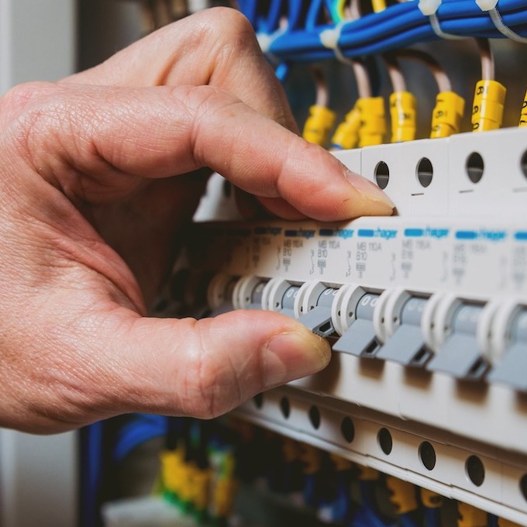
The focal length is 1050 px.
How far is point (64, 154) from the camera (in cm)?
29.5
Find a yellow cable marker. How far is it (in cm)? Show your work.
Pixel: (487, 105)
Edges: (483, 131), (492, 80)
Size in the image = √((492 - 483)² + (131 - 80)²) = 52 px
Actual size ≈ 1.4 cm
Distance = focal length · actual size / size in the image = 1050 · 1.4 / 52 = 28.3 cm
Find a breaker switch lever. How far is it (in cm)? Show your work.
Pixel: (462, 346)
Edges: (456, 377), (468, 304)
Size in the image = √((468 - 456)² + (377 - 304)²) = 74 px
Actual size ≈ 1.7 cm
Distance = focal length · actual size / size in the image = 1050 · 1.7 / 74 = 24.1 cm
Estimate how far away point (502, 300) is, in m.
0.236
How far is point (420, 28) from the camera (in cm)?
29.9
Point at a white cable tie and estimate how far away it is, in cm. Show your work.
Pixel: (334, 39)
Edges: (332, 27), (339, 60)
Size in the image = √((339 - 332)² + (60 - 27)²) = 34 px
Actual size ≈ 1.1 cm
Distance = focal length · actual size / size in the image = 1050 · 1.1 / 34 = 34.0 cm
